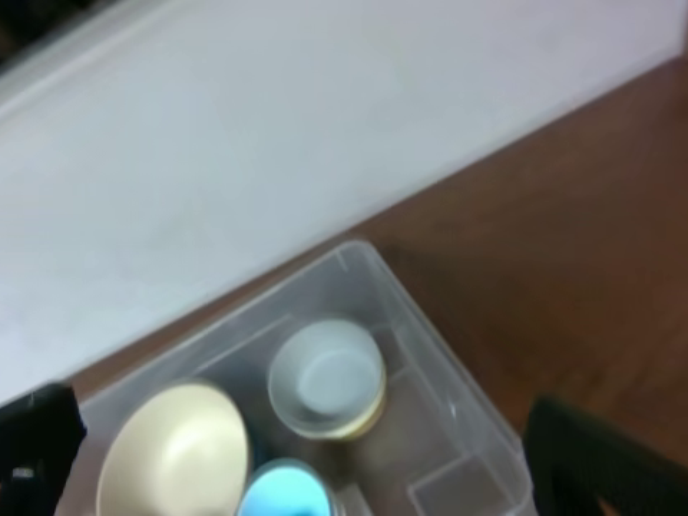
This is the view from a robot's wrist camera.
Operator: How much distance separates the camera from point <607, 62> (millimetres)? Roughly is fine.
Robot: 639 millimetres
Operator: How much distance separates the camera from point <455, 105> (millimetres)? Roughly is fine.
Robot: 601 millimetres
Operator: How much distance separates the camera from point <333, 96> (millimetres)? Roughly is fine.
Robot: 533 millimetres
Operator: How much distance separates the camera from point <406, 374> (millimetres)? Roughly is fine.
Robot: 511 millimetres
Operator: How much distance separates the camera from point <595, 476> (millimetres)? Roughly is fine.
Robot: 78 millimetres
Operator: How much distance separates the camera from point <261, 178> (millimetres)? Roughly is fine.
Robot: 566 millimetres
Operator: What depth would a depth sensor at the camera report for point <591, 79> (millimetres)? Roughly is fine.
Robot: 647 millimetres
